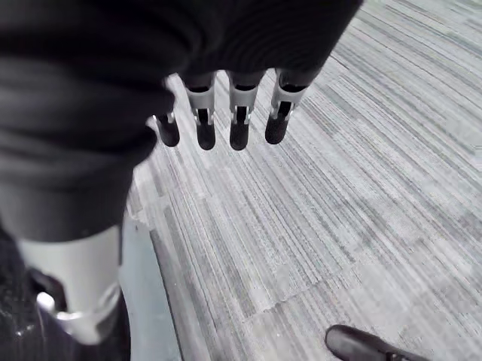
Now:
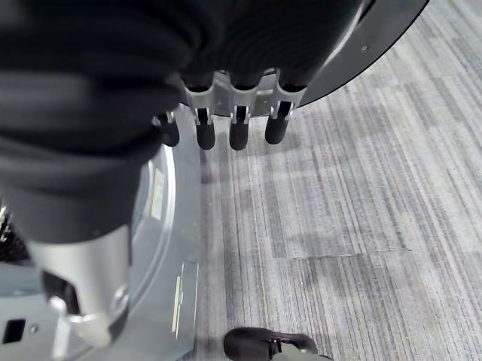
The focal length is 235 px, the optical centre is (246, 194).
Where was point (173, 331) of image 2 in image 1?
out of view
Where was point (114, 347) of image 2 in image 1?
out of view
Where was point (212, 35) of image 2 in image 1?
on the gripper
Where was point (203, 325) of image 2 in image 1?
out of view
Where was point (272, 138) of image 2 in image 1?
on the gripper
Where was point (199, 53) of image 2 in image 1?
on the gripper
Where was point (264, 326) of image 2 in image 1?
out of view
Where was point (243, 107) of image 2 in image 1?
on the gripper
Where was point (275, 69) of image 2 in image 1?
on the gripper
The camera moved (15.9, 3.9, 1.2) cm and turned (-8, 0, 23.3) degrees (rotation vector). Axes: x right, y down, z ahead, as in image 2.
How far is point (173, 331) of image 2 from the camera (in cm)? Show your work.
In image 1: out of view, so can't triangulate
Depth by eye ≈ 47.4 cm
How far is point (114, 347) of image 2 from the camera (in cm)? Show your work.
In image 1: out of view, so can't triangulate
Depth by eye ≈ 44.8 cm
